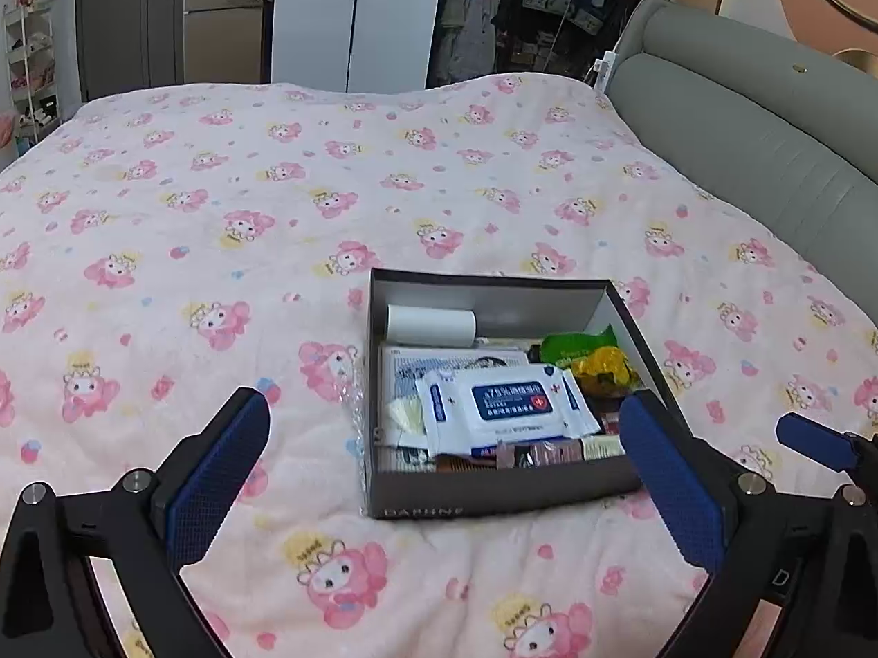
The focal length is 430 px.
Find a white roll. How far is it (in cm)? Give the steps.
Location: (431, 323)
Edge pixels: (386, 324), (476, 330)
Size in pixels = sqrt((476 - 386)**2 + (330 - 324)**2) = 90 px
Actual size ~ 10.1 cm
Distance from the camera = focal length * actual size / size in pixels = 430 * 10.1 / 90 = 48.3 cm
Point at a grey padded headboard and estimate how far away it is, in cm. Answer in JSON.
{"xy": [789, 166], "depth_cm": 68.5}
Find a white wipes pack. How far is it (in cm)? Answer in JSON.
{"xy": [502, 401], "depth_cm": 39.0}
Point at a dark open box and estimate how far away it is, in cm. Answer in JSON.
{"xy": [499, 489], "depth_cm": 31.7}
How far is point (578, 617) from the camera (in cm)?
25.8
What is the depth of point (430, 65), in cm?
195.5
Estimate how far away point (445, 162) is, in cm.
94.2
